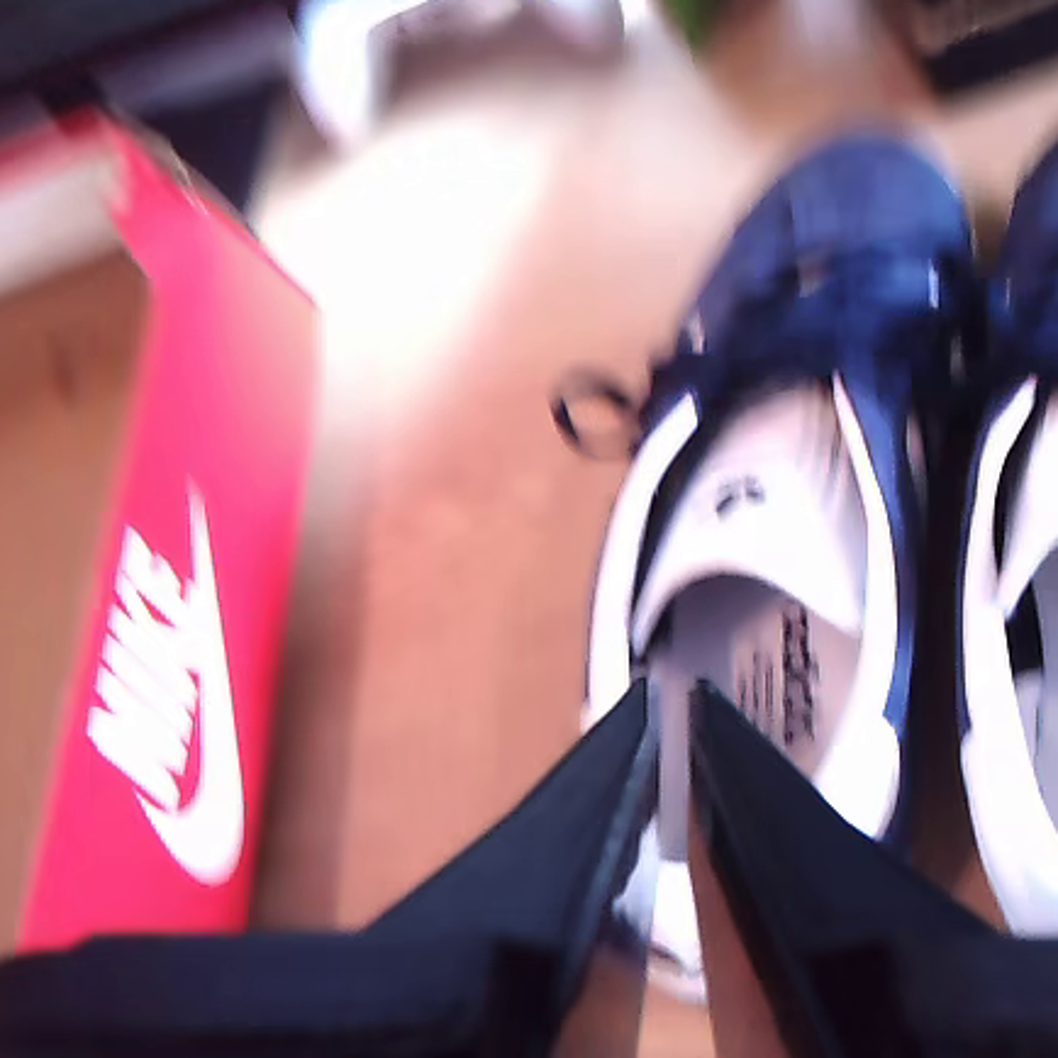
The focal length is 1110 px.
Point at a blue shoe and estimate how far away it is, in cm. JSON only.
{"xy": [825, 483], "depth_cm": 25.6}
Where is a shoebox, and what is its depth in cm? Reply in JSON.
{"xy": [93, 357], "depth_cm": 49.7}
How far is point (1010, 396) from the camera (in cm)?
24.5
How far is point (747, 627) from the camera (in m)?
0.309
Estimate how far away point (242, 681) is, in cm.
35.3
